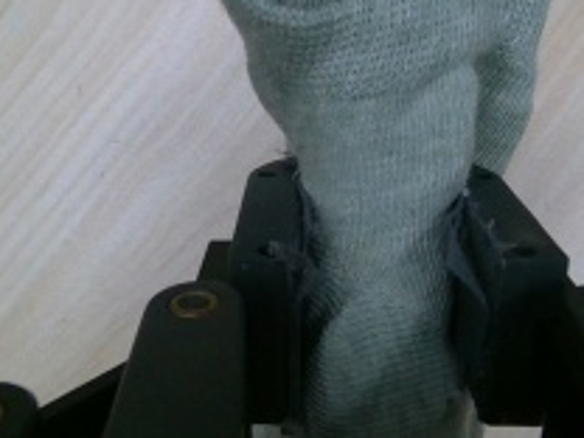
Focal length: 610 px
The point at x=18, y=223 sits 19.7 centimetres from the camera.
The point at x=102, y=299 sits 19.3 centimetres from the camera.
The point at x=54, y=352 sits 19.6 centimetres from the camera.
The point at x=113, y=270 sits 19.2 centimetres from the camera.
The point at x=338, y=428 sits 9.1 centimetres from the camera.
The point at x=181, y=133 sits 18.6 centimetres from the camera.
